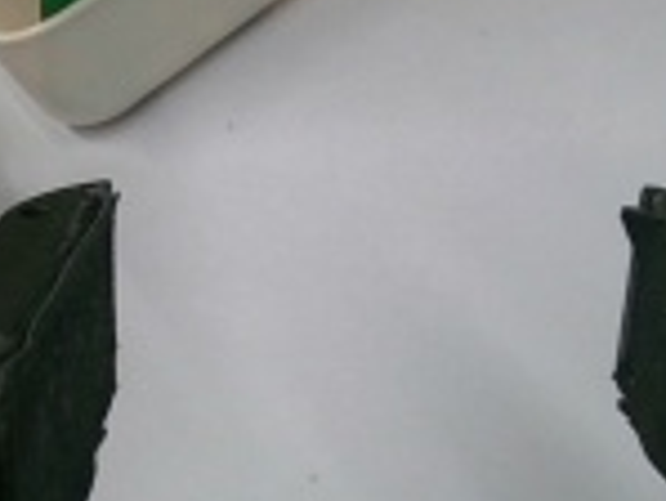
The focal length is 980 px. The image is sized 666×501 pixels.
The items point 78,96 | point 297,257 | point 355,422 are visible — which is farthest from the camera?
point 78,96

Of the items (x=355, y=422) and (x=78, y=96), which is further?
(x=78, y=96)

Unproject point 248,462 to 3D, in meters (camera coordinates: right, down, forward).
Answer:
(-0.020, 0.050, 0.233)

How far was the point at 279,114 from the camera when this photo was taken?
30.3 centimetres

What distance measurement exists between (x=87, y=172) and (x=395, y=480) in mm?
155

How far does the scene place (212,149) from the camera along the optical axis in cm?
30.3

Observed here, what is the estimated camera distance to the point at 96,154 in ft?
1.04

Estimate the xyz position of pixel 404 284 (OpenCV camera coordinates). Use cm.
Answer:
(1.8, 0.8, 24.9)

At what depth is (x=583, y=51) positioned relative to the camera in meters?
0.28

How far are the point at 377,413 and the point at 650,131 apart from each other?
10.2 cm

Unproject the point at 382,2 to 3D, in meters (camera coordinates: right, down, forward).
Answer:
(0.016, -0.083, 0.321)

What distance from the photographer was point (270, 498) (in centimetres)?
22.5

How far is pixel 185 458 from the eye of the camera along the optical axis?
0.782 feet

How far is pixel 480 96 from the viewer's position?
11.05 inches

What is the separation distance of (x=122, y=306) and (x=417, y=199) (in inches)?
3.48

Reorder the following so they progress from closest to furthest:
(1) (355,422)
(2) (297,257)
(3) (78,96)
(1) (355,422) < (2) (297,257) < (3) (78,96)

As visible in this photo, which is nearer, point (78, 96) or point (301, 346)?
point (301, 346)

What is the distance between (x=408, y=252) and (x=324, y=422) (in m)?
0.05

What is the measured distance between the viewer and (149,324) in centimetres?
26.8

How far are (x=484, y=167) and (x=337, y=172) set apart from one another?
0.140 feet

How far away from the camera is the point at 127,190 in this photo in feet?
1.00

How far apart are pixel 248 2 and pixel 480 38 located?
0.08 m
